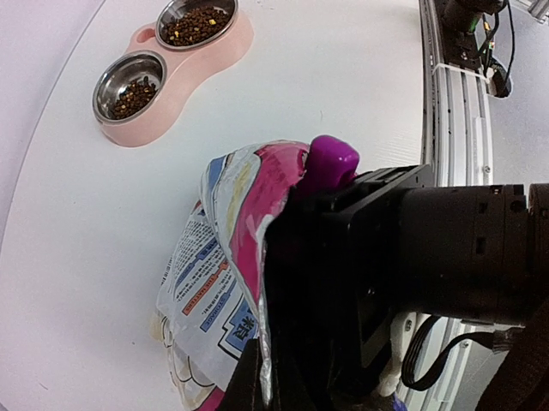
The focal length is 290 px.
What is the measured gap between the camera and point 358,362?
3.89 inches

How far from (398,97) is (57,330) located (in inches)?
26.17

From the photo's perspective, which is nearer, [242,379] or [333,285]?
[242,379]

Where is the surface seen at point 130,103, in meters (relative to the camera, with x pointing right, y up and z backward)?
(-0.214, 0.154, -0.408)

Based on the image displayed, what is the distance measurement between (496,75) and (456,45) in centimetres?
9.0

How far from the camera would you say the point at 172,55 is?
0.384 meters

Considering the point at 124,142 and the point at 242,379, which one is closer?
the point at 242,379

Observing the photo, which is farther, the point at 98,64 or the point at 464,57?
the point at 98,64

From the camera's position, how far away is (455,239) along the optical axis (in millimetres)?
84

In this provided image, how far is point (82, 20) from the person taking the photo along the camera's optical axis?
0.506 metres

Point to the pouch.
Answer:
(210, 265)

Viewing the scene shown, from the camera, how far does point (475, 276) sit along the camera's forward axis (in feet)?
0.255

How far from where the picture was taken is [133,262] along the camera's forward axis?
0.379 m

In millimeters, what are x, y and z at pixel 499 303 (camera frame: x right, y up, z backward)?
(80, -35, -73)

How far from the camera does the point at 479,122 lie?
1.148 feet

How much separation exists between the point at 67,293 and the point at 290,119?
1.458 ft

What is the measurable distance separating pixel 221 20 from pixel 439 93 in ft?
1.186

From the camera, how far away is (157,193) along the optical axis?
0.395 meters
